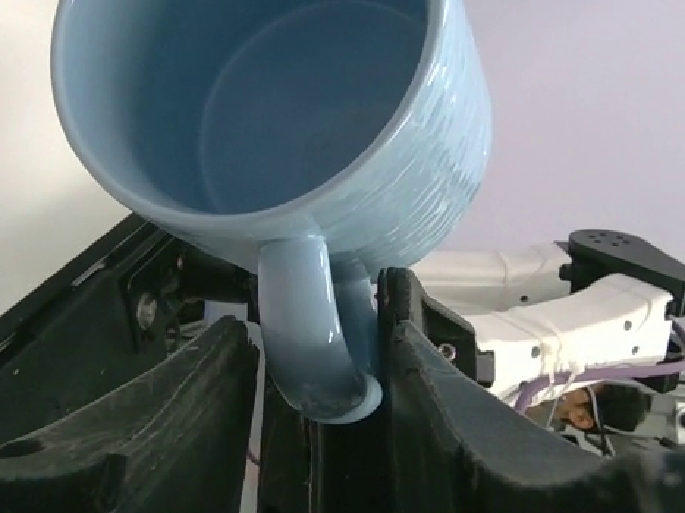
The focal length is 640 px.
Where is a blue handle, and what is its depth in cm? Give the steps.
Position in the image: (329, 389)
Edge pixels: (307, 237), (330, 423)
Size in pixels = √((330 - 307)² + (423 - 237)²) = 187 px
Real size ≈ 4.1 cm
Depth = focal length · real size / size in pixels = 640 · 4.1 / 187 = 14.0 cm
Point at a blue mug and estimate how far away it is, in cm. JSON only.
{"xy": [273, 104], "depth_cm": 17.8}
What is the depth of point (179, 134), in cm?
17.4
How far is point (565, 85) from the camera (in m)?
0.768
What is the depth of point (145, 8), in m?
0.155
